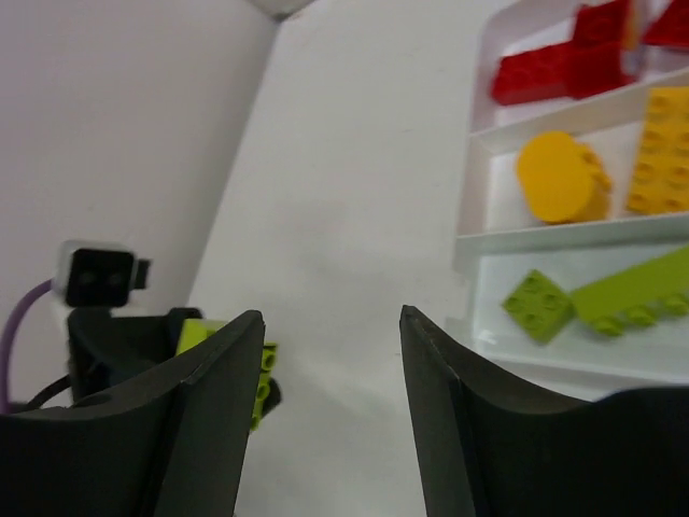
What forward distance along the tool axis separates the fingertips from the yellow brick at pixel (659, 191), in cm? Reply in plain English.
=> 8.3 cm in the pointing direction.
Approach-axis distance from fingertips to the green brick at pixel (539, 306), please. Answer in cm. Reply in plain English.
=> Still 5.8 cm.
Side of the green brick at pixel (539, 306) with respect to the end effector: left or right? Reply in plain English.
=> Right, no doubt.
